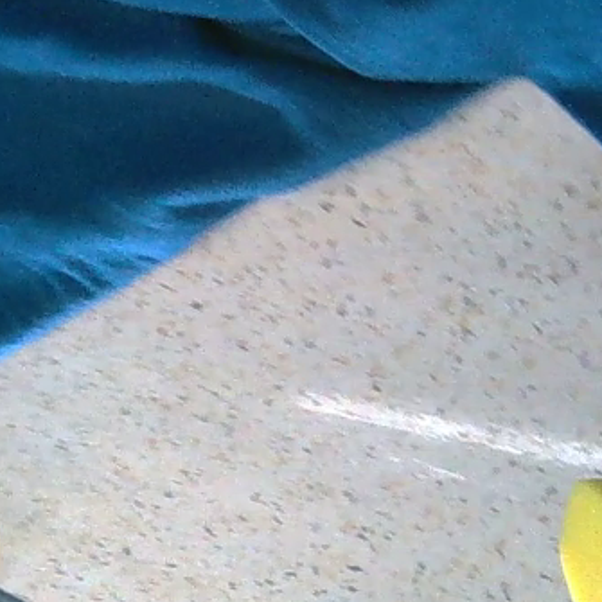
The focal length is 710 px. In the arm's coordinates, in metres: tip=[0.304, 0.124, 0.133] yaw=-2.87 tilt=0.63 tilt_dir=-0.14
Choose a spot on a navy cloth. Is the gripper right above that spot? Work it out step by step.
Navy cloth: pixel (225, 13)
Spot straight below the gripper: (526, 294)
Error right in the image ≈ -0.088 m
Error up in the image ≈ 0.079 m
Image right, in the arm's axes = (cos(yaw), sin(yaw)) = (cos(-2.87), sin(-2.87)) = (-0.963, -0.268)
Image up, in the arm's axes = (-sin(yaw), cos(yaw)) = (0.268, -0.963)
Move = error right · image right + error up · image up = -0.088 · (-0.963, -0.268) + 0.079 · (0.268, -0.963) = (0.106, -0.052) m
Goal = tip + move = (0.304, 0.124) + (0.106, -0.052) = (0.410, 0.072) m
Length of the move = √(0.106² + (-0.052)²) = 0.118 m
Lined up (within 0.02 m)? 0.118 ≥ 0.02, so no
